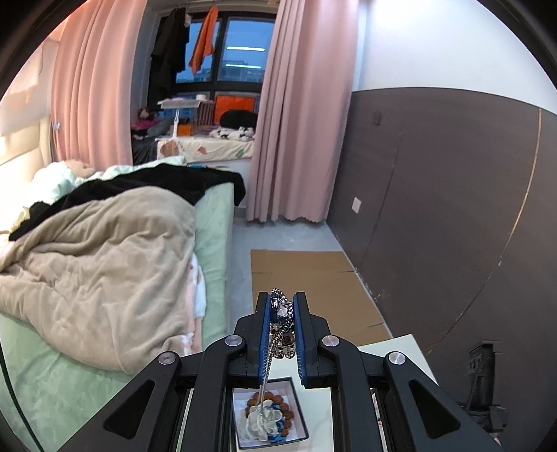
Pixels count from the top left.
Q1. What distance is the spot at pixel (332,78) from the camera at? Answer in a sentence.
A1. The spot at pixel (332,78) appears at a camera distance of 1.295m.

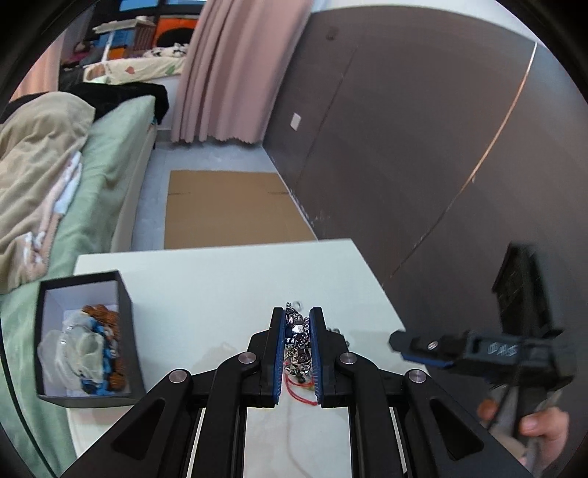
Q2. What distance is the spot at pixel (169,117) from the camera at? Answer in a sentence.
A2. The spot at pixel (169,117) appears at a camera distance of 1.119m.

